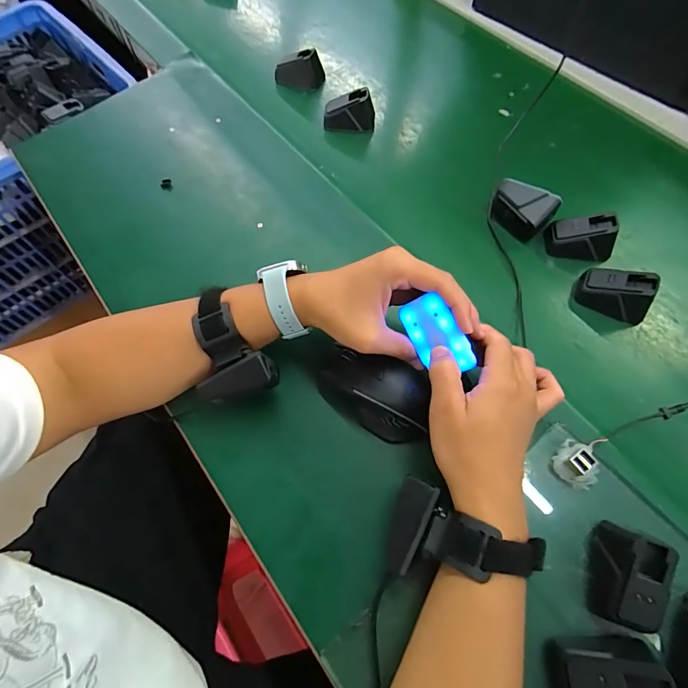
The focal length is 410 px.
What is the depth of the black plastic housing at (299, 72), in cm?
58.8
